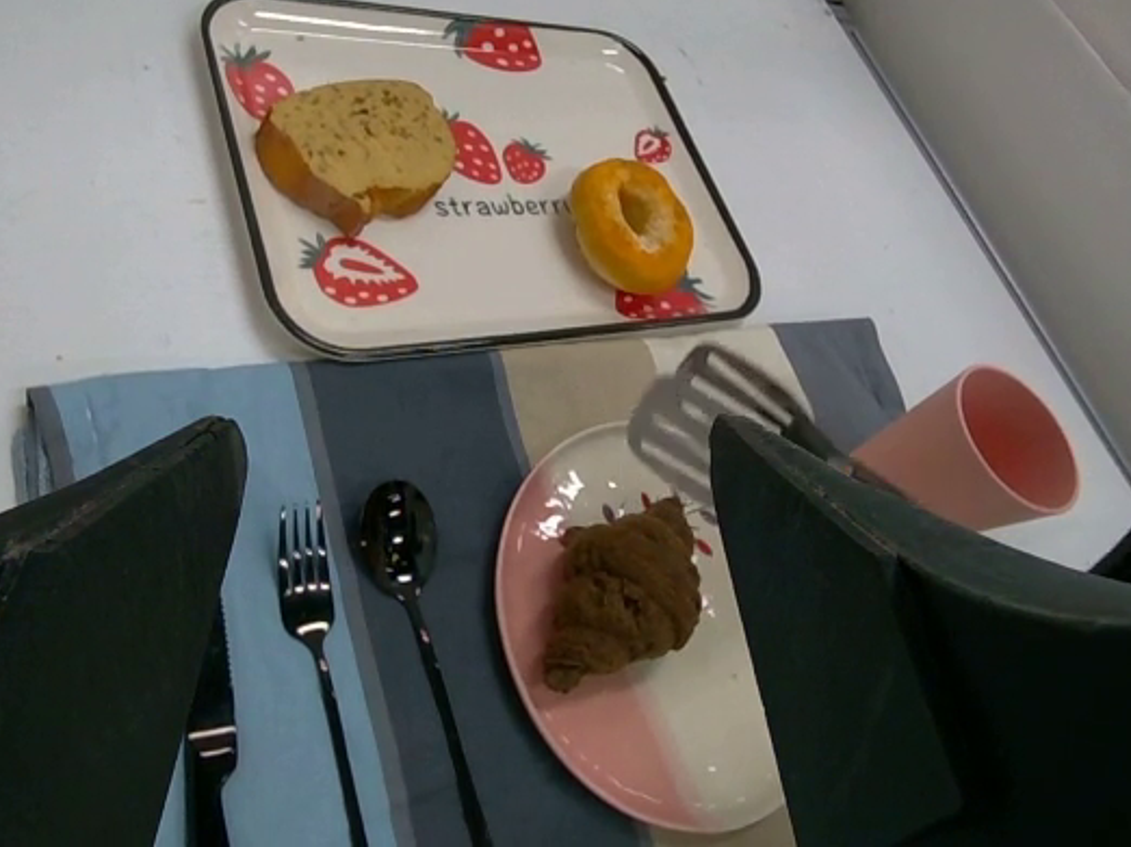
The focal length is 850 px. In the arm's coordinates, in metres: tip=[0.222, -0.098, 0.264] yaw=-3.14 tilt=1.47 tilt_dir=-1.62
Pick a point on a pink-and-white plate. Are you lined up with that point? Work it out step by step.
Pink-and-white plate: pixel (677, 761)
Spot straight below the gripper: (241, 687)
Gap right in the picture ≈ 0.209 m
Gap up in the picture ≈ -0.020 m
Picture right, in the arm's axes = (cos(yaw), sin(yaw)) = (cos(-3.14), sin(-3.14)) = (-1.000, -0.002)
Picture up, in the arm's axes = (-sin(yaw), cos(yaw)) = (0.002, -1.000)
Move = gap right × picture right + gap up × picture up = 0.209 × (-1.000, -0.002) + (-0.020) × (0.002, -1.000) = (-0.209, 0.020) m
Target = tip + move = (0.222, -0.098) + (-0.209, 0.020) = (0.013, -0.078) m
Distance to move = √((-0.209)² + 0.020²) = 0.210 m
Lined up (within 0.02 m)? 0.210 ≥ 0.02, so no
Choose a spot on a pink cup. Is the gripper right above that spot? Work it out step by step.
Pink cup: pixel (967, 447)
Spot straight below the gripper: (241, 687)
Gap right in the picture ≈ 0.327 m
Gap up in the picture ≈ 0.117 m
Picture right, in the arm's axes = (cos(yaw), sin(yaw)) = (cos(-3.14), sin(-3.14)) = (-1.000, -0.002)
Picture up, in the arm's axes = (-sin(yaw), cos(yaw)) = (0.002, -1.000)
Move = gap right × picture right + gap up × picture up = 0.327 × (-1.000, -0.002) + 0.117 × (0.002, -1.000) = (-0.327, -0.118) m
Target = tip + move = (0.222, -0.098) + (-0.327, -0.118) = (-0.105, -0.216) m
Distance to move = √((-0.327)² + (-0.118)²) = 0.348 m
Lined up (within 0.02 m)? 0.348 ≥ 0.02, so no
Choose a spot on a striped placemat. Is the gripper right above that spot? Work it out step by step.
Striped placemat: pixel (438, 414)
Spot straight below the gripper: (241, 687)
Gap right in the picture ≈ 0.079 m
Gap up in the picture ≈ 0.141 m
Picture right, in the arm's axes = (cos(yaw), sin(yaw)) = (cos(-3.14), sin(-3.14)) = (-1.000, -0.002)
Picture up, in the arm's axes = (-sin(yaw), cos(yaw)) = (0.002, -1.000)
Move = gap right × picture right + gap up × picture up = 0.079 × (-1.000, -0.002) + 0.141 × (0.002, -1.000) = (-0.079, -0.141) m
Target = tip + move = (0.222, -0.098) + (-0.079, -0.141) = (0.143, -0.239) m
Distance to move = √((-0.079)² + (-0.141)²) = 0.162 m
Lined up (within 0.02 m)? 0.162 ≥ 0.02, so no
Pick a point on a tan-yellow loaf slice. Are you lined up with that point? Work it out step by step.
Tan-yellow loaf slice: pixel (354, 152)
Spot straight below the gripper: (241, 687)
Gap right in the picture ≈ 0.013 m
Gap up in the picture ≈ 0.286 m
Picture right, in the arm's axes = (cos(yaw), sin(yaw)) = (cos(-3.14), sin(-3.14)) = (-1.000, -0.002)
Picture up, in the arm's axes = (-sin(yaw), cos(yaw)) = (0.002, -1.000)
Move = gap right × picture right + gap up × picture up = 0.013 × (-1.000, -0.002) + 0.286 × (0.002, -1.000) = (-0.012, -0.286) m
Target = tip + move = (0.222, -0.098) + (-0.012, -0.286) = (0.210, -0.384) m
Distance to move = √((-0.012)² + (-0.286)²) = 0.286 m
Lined up (within 0.02 m)? 0.286 ≥ 0.02, so no
